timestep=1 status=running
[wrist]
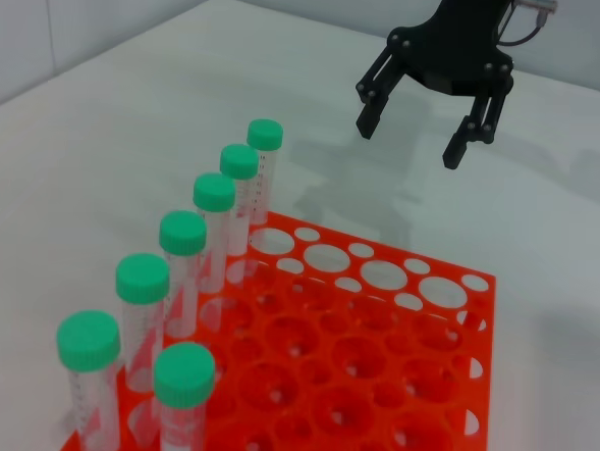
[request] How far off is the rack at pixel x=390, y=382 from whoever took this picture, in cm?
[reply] ~31.0 centimetres
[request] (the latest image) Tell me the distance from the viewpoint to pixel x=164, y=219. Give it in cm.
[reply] ~27.5 centimetres
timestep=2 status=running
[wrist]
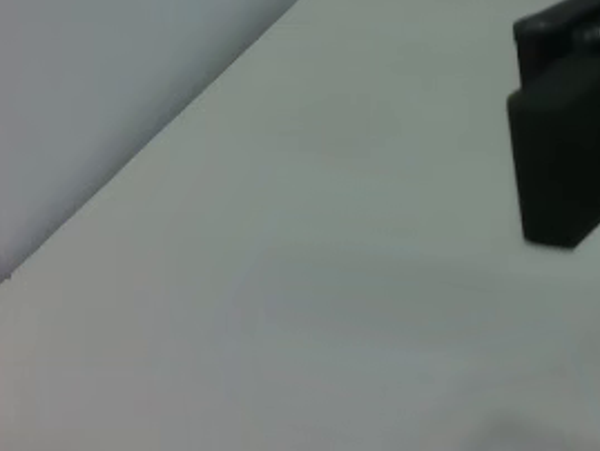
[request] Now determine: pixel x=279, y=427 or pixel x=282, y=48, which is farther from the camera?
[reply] pixel x=282, y=48
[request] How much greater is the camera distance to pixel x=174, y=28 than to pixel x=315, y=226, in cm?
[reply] ~11.2 centimetres
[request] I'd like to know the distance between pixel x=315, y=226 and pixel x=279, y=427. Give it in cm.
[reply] ~14.3 centimetres
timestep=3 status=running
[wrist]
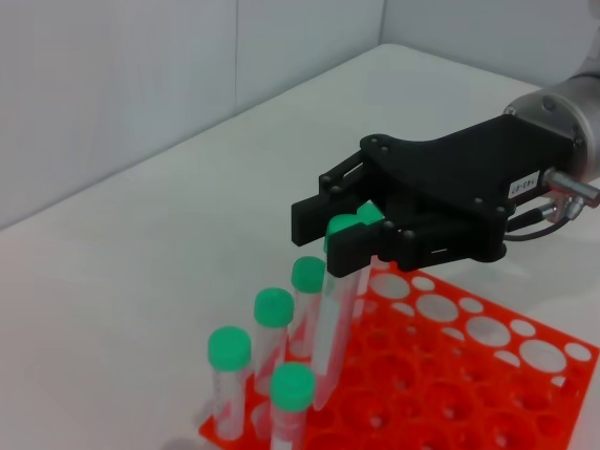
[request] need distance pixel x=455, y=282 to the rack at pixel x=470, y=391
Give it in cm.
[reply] ~18.0 centimetres
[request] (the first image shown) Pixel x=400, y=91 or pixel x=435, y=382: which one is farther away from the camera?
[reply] pixel x=400, y=91
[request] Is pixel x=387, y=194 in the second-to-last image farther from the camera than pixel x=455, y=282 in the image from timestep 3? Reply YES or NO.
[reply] YES
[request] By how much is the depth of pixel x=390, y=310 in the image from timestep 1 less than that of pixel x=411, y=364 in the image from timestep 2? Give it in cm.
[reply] 17.0 centimetres
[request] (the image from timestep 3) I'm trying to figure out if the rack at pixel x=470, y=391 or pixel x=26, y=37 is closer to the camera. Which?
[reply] the rack at pixel x=470, y=391
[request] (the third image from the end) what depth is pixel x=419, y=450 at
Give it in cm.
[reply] ~30.5 centimetres
